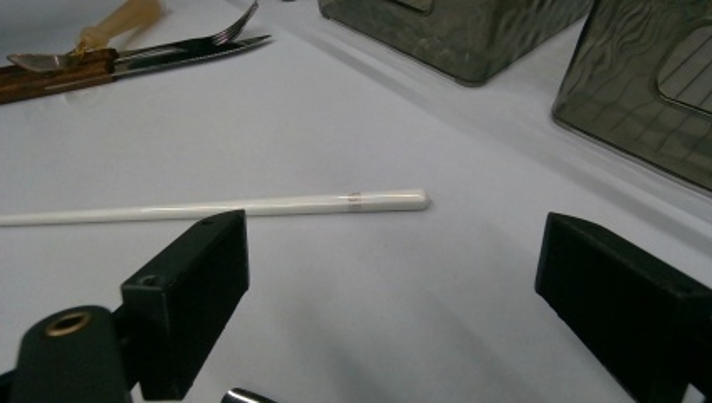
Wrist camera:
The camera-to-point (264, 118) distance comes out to 20.6 cm.
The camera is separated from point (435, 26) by 20.1 cm.
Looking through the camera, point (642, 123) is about 15.6 cm away.
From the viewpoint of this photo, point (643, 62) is 14.4 cm away.
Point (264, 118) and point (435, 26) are 10.8 cm apart.
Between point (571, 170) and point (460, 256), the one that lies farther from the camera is point (571, 170).
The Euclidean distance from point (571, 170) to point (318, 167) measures 11.7 cm.
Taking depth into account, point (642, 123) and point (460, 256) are 10.0 cm apart.
